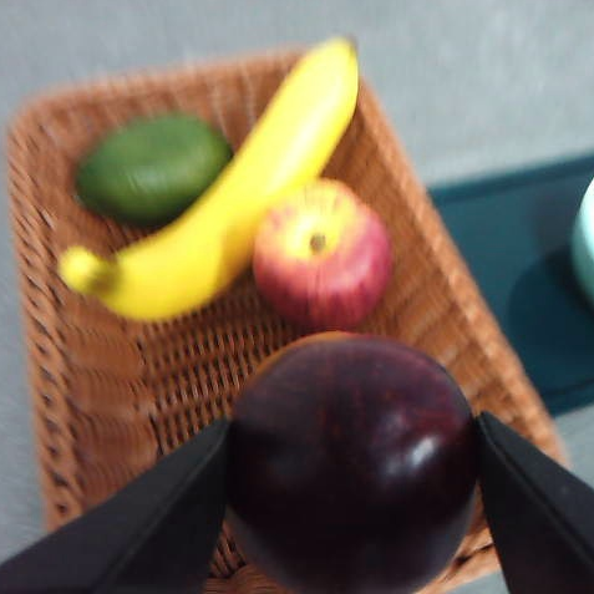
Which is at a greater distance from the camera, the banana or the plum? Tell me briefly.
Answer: It would be the banana.
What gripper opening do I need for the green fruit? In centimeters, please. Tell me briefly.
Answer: Just about 7.5 cm.
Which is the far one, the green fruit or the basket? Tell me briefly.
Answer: The green fruit is more distant.
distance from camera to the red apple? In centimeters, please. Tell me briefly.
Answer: That's 26.3 cm.
